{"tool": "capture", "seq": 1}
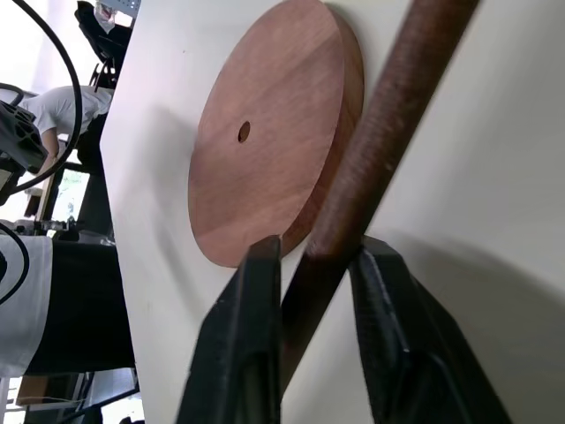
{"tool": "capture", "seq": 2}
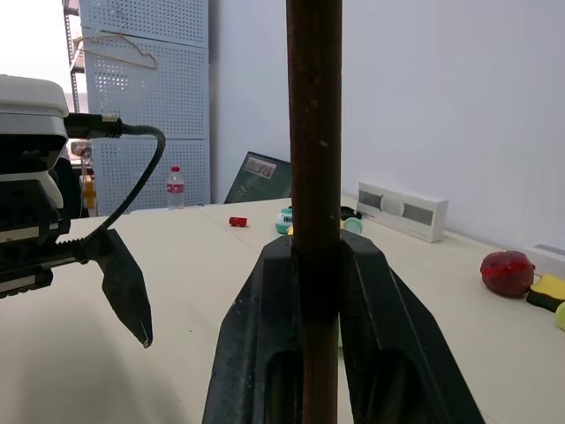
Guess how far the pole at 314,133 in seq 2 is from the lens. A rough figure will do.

approx. 76mm

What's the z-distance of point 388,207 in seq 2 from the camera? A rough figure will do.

approx. 722mm

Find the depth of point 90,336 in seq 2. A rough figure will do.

approx. 320mm

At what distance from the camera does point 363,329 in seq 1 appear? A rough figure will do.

approx. 77mm

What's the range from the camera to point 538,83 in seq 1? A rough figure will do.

approx. 94mm

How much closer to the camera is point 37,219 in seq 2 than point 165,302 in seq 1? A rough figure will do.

75mm

